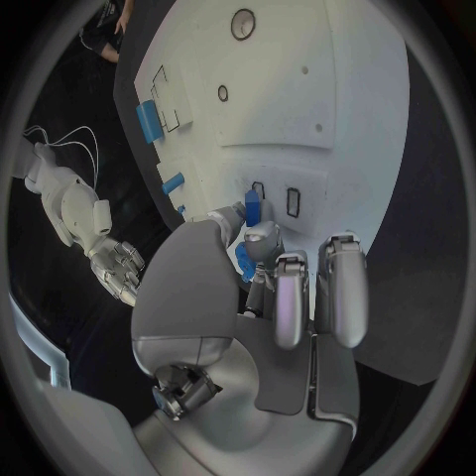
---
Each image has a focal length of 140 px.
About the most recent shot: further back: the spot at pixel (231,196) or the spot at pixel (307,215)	the spot at pixel (231,196)
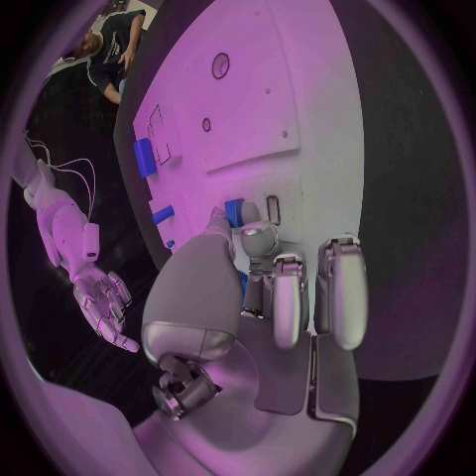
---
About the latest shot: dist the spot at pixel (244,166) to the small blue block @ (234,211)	39 mm
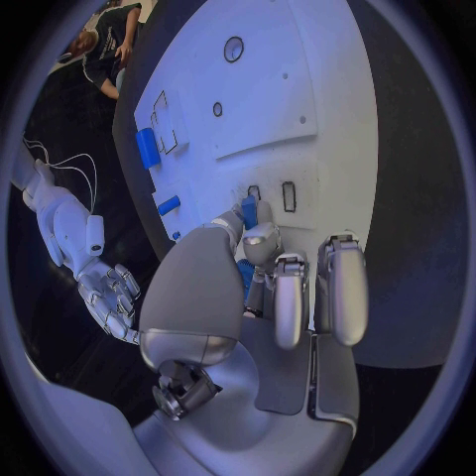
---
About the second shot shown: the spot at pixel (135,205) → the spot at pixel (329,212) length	670 mm
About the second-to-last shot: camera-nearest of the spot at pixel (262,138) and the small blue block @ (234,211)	the spot at pixel (262,138)
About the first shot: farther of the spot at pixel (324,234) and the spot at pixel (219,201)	the spot at pixel (219,201)
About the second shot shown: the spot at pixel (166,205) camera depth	239 mm
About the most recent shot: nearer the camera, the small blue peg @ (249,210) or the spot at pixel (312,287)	the small blue peg @ (249,210)
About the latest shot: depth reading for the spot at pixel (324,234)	117 mm
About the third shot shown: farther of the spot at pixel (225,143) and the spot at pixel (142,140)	the spot at pixel (142,140)
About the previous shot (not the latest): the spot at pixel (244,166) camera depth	129 mm
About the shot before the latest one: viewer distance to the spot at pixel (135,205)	477 mm
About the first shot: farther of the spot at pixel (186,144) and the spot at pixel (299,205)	the spot at pixel (186,144)
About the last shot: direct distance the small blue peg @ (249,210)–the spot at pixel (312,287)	111 mm
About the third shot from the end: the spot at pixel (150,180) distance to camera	451 mm
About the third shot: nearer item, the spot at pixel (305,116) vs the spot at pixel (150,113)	the spot at pixel (305,116)
